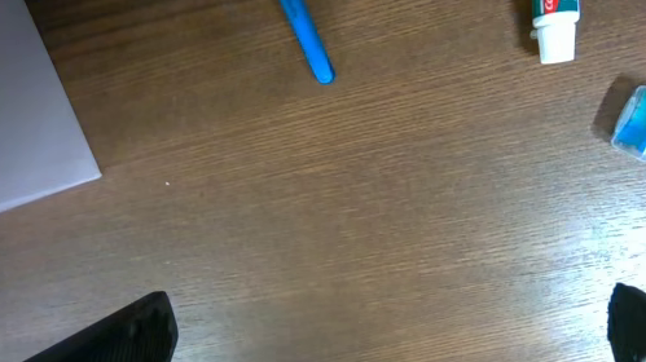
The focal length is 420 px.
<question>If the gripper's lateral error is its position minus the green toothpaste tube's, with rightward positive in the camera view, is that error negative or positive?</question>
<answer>negative</answer>
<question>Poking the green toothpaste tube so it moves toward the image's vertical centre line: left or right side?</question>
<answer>right</answer>
